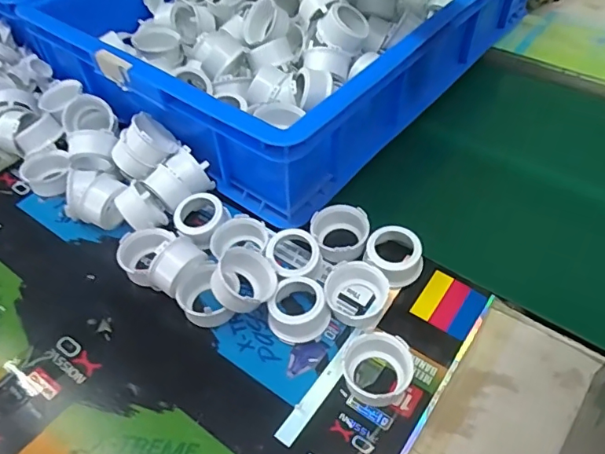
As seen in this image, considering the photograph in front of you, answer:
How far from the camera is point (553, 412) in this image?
37.7 cm

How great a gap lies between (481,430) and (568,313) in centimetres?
45.4

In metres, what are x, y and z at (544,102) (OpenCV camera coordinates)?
(0.333, -0.171, 0.687)

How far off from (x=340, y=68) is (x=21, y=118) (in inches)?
14.12

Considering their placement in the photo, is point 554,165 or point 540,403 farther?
point 554,165

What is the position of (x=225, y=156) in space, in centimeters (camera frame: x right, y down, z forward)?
(-7.6, -7.0, 49.4)

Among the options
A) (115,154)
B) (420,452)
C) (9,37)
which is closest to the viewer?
(420,452)

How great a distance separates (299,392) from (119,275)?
0.674 feet

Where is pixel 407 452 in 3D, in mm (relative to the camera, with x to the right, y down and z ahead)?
(76, 164, 363)

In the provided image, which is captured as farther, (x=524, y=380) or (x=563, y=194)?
(x=563, y=194)

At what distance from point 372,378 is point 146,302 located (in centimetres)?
21.8

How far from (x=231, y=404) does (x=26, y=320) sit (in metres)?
0.20

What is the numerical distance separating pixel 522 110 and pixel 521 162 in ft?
0.25

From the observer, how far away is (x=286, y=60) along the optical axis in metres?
0.53

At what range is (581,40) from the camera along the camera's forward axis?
72.9 centimetres

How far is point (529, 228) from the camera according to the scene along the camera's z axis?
29.65 inches

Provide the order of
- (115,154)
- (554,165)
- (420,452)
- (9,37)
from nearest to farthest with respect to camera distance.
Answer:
(420,452) → (115,154) → (9,37) → (554,165)

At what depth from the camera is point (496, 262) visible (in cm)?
78.0

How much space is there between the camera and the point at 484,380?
397mm

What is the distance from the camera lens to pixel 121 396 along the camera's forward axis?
0.39 m

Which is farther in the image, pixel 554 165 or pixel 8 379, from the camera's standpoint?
pixel 554 165

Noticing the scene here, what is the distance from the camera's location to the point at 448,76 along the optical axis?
662 millimetres

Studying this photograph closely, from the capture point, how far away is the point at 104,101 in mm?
574
